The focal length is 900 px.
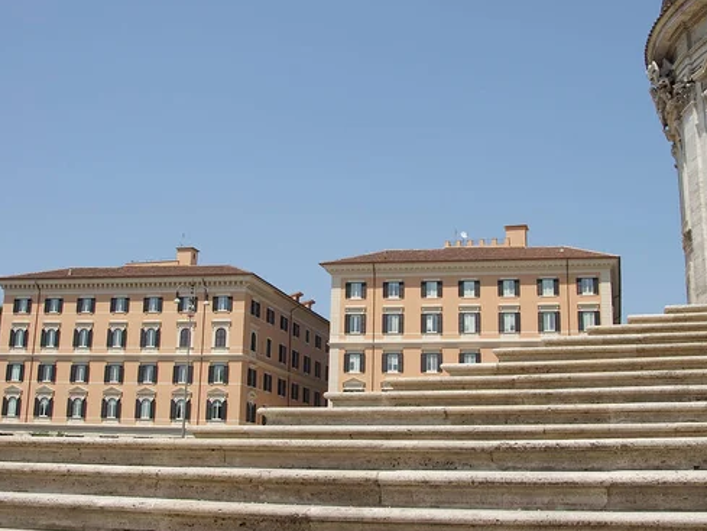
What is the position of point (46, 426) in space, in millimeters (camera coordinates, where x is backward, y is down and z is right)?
(-71004, 12608, -24076)

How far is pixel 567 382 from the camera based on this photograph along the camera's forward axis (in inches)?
423

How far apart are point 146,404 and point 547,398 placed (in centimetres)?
6283

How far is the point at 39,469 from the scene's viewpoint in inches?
344

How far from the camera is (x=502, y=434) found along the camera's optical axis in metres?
8.70

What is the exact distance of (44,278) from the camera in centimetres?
7351

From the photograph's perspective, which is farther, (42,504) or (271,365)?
(271,365)

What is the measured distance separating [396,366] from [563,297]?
13235 millimetres

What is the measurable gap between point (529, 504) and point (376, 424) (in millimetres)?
3239

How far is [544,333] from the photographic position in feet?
212

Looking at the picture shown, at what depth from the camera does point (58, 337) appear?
72.8 metres

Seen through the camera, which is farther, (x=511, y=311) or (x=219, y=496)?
(x=511, y=311)

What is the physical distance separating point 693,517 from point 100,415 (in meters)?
68.2

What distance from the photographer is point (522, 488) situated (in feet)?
23.5

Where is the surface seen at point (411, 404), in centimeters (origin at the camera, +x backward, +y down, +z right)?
(-1089, 168, 70)

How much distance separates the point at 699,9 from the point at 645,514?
15.0 m

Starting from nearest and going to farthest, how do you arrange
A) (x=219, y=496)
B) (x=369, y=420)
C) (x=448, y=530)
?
1. (x=448, y=530)
2. (x=219, y=496)
3. (x=369, y=420)

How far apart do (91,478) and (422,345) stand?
59160mm

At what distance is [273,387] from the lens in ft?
246

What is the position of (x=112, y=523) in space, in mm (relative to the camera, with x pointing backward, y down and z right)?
(-7806, 2223, -2085)

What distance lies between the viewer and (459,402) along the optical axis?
10512 mm

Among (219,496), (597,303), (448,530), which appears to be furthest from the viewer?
(597,303)
